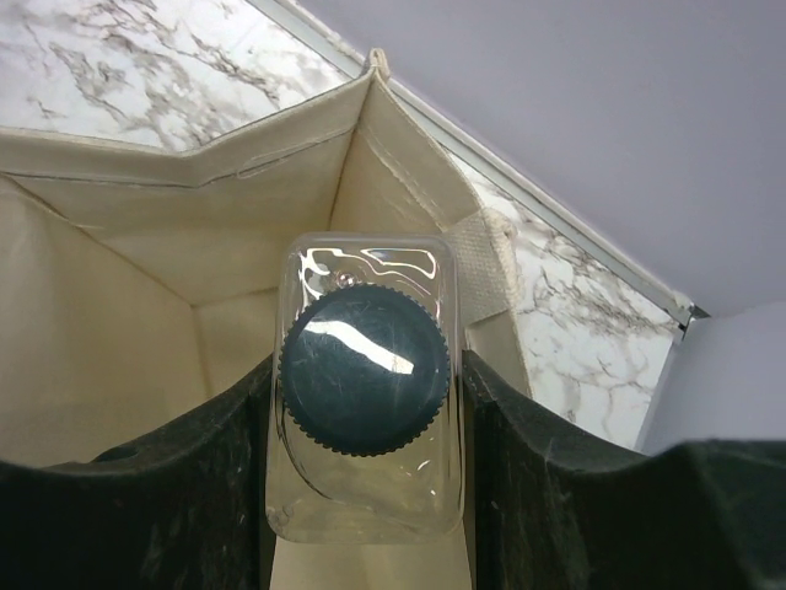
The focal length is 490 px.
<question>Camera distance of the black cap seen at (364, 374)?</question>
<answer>9.5 centimetres from the camera.</answer>
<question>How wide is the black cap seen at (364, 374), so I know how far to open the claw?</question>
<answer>Around 3.4 centimetres, I'd say.</answer>
